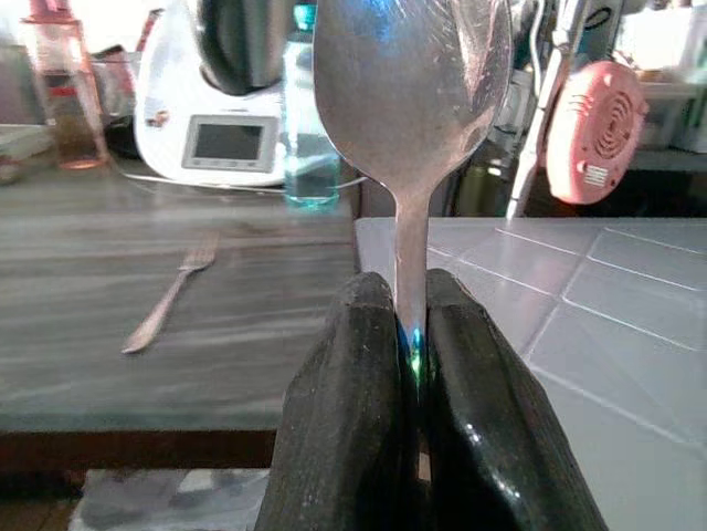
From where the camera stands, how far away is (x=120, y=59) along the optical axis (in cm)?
74.4

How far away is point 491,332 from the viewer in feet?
0.235

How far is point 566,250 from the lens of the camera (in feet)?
1.574

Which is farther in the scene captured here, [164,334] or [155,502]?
[155,502]

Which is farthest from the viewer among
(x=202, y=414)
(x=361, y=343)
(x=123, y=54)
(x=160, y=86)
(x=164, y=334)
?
(x=123, y=54)

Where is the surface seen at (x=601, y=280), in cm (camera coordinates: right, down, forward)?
(23.6, 2.2, 41.8)

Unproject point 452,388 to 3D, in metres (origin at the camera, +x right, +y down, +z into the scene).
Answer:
(0.014, 0.018, 0.062)

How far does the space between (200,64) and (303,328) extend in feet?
1.619

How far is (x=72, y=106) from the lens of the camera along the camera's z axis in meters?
0.680

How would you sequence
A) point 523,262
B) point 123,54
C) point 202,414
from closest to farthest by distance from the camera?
point 202,414 → point 523,262 → point 123,54

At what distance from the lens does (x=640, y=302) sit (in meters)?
0.381

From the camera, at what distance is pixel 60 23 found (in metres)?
0.630

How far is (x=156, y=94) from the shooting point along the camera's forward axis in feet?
2.065

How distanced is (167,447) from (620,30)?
80.8cm

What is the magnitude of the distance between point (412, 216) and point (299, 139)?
0.445 metres

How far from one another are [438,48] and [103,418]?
0.878 ft

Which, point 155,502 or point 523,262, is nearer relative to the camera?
point 523,262

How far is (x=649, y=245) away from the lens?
49.8 centimetres

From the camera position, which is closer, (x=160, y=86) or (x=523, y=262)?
(x=523, y=262)

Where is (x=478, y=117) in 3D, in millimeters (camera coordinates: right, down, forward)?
(30, -33, 104)

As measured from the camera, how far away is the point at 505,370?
0.064 meters

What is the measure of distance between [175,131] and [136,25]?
294 mm
